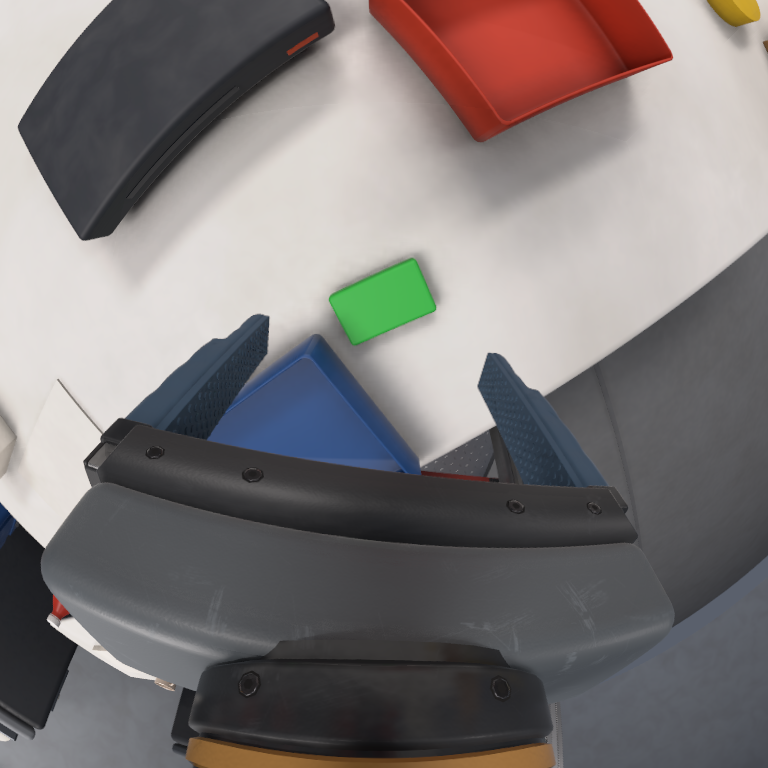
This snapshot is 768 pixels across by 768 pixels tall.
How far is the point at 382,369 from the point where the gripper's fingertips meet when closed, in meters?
0.169

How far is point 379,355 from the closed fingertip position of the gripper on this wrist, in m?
0.162

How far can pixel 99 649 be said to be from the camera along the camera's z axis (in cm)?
104.1

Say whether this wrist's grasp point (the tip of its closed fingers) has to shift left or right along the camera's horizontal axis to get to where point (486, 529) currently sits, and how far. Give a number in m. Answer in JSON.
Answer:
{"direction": "right", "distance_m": 0.025}

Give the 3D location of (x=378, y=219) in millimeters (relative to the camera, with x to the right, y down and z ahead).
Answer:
(-5, -152, 308)

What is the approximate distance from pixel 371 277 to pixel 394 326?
51 millimetres

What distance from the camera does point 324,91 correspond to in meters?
0.249

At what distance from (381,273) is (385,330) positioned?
2.16 inches

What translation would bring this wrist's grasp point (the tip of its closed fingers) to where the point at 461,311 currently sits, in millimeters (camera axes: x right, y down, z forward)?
(81, -54, 141)

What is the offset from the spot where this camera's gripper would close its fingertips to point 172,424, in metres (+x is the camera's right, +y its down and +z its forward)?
(-0.061, 0.031, -0.111)

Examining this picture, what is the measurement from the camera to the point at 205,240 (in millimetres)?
310

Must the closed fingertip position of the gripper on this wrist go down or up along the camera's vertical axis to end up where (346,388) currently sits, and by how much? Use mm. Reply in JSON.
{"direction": "down", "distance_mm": 23}

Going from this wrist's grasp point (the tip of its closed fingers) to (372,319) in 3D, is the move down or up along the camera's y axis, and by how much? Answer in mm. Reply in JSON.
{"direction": "up", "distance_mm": 42}

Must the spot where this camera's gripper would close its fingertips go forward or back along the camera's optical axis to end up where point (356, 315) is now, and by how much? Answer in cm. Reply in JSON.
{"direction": "forward", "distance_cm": 12.4}

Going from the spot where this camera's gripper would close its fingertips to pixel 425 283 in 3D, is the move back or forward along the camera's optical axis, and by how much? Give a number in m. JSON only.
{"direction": "forward", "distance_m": 0.112}

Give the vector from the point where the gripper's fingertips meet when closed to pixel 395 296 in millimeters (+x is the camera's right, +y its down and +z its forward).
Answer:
(14, -62, 116)

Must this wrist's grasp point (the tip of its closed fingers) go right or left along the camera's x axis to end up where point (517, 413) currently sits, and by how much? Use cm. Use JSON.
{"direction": "right", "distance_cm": 6.5}

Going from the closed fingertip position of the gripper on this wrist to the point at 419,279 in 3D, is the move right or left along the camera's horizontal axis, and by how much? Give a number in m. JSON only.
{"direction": "right", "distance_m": 0.036}

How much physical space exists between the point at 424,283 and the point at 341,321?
0.280 feet

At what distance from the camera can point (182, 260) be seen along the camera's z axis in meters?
0.318
